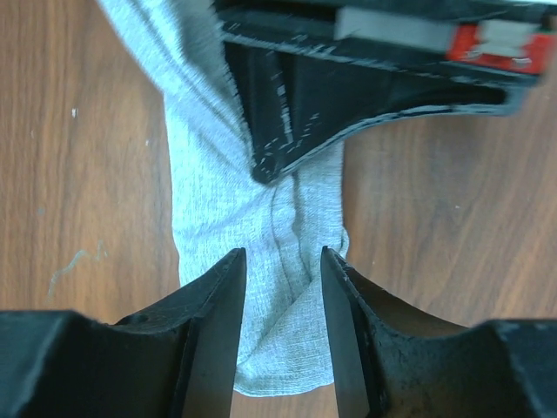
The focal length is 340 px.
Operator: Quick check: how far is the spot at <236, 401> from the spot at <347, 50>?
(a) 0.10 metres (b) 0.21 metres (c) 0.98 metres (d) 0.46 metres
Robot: b
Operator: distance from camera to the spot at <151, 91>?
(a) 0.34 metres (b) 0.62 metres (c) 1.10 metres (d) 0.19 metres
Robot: d
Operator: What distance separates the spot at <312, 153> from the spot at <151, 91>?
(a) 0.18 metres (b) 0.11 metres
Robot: b
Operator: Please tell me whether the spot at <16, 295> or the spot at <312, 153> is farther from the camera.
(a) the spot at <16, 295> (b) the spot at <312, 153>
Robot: a
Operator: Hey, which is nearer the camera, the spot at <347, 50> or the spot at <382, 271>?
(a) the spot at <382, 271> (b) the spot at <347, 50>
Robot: b
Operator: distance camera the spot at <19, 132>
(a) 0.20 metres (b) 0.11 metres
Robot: a
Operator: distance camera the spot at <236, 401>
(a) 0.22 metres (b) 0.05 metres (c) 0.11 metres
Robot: a
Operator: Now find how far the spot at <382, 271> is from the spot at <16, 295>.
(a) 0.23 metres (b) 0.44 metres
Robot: a
